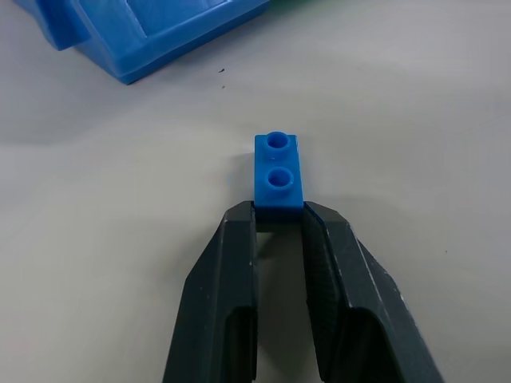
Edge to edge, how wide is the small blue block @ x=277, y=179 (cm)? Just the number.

1.4

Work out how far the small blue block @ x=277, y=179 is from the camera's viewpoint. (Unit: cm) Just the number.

9.9

